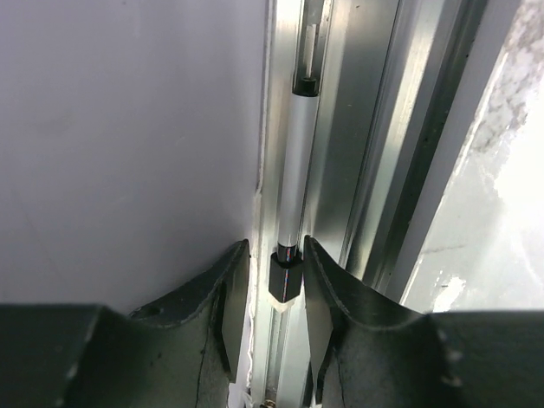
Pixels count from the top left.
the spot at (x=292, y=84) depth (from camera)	11.3 centimetres
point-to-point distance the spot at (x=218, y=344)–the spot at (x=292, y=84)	8.3 centimetres
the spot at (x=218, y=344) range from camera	8.4 centimetres
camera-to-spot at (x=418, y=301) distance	9.7 centimetres
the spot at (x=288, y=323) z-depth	18.7 centimetres
